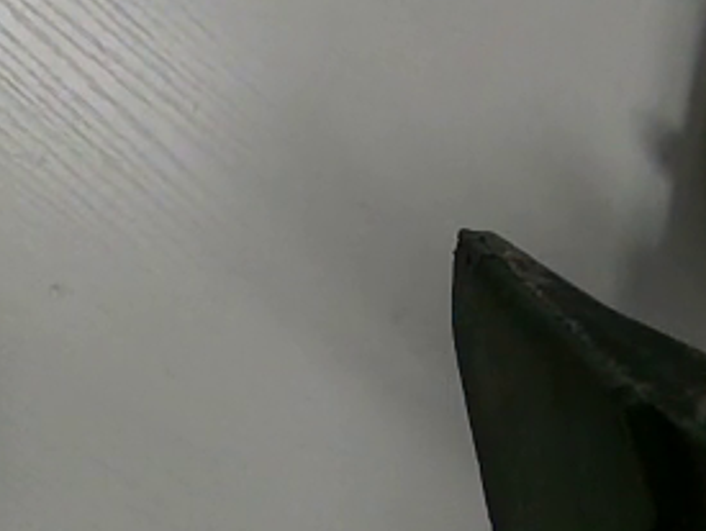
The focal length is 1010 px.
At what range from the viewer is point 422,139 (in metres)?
0.405

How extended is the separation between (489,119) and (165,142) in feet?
0.482

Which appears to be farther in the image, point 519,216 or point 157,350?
point 519,216

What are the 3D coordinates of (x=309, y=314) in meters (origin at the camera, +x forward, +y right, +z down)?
(0.387, -0.017, 0.018)

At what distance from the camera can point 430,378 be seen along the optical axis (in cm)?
42.6

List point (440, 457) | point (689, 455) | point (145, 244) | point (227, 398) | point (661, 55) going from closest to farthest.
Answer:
point (689, 455) < point (145, 244) < point (227, 398) < point (440, 457) < point (661, 55)

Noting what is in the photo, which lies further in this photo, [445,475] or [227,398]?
[445,475]

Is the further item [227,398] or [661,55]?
[661,55]

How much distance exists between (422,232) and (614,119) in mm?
117

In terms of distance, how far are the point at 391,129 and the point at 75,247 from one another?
5.30 inches

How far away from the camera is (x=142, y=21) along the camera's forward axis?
329mm

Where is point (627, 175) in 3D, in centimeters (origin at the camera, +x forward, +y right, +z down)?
(47.6, 12.4, -4.2)

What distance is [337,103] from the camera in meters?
0.380

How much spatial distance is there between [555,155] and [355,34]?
117mm

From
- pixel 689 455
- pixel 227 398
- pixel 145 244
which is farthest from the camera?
pixel 227 398

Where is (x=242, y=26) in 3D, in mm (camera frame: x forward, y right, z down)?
(351, -39, -85)

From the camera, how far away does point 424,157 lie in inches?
16.05

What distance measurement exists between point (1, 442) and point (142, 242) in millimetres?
80

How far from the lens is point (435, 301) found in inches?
16.59

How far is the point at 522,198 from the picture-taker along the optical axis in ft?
1.446

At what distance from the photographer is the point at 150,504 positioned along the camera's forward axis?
14.21 inches

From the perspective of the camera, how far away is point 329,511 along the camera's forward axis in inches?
16.02
